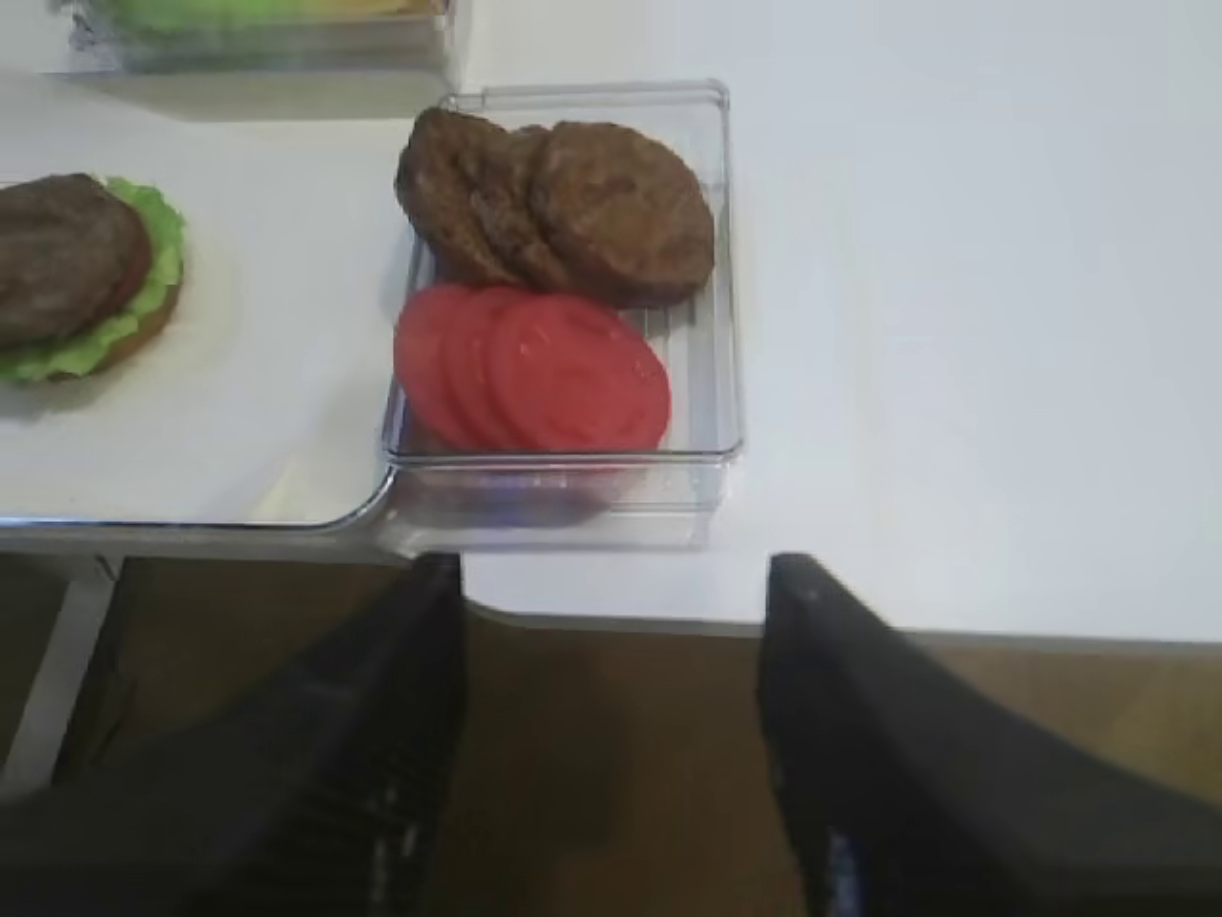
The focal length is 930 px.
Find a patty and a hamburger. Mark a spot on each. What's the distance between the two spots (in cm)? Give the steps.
Patty: pixel (617, 201), depth ≈ 40.2 cm
Hamburger: pixel (90, 249), depth ≈ 40.0 cm
Gap across the image ≈ 22.5 cm
Depth gap = 40.2 - 40.0 = 0.2 cm
Total distance = √(gap across the image² + depth gap²) = √(22.5² + 0.2²) = 22.5 cm
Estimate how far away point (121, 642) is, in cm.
121.6
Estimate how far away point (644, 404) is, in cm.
38.4
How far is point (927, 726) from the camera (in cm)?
7.6
